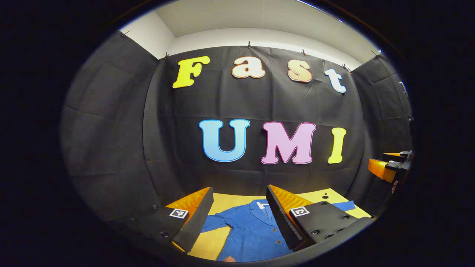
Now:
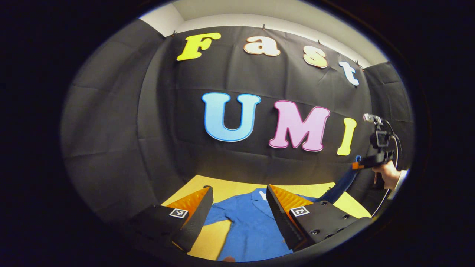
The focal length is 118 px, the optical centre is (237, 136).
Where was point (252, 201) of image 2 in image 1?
[249, 211]
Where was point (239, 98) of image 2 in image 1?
[231, 123]
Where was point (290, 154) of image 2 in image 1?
[282, 168]
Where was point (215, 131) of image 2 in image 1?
[213, 154]
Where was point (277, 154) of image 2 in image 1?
[269, 169]
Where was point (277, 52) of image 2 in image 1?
[262, 72]
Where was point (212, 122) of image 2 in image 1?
[209, 146]
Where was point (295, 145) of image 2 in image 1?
[285, 160]
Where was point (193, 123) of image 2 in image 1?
[194, 146]
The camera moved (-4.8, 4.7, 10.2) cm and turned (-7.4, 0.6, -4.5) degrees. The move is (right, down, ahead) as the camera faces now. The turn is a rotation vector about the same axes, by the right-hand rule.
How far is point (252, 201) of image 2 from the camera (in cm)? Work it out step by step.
Same point in image 1: (249, 211)
Lens distortion: too large to triangulate
Estimated depth: about 54.9 cm
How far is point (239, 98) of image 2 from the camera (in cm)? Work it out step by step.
Same point in image 1: (231, 123)
Lens distortion: too large to triangulate
Estimated depth: about 63.7 cm
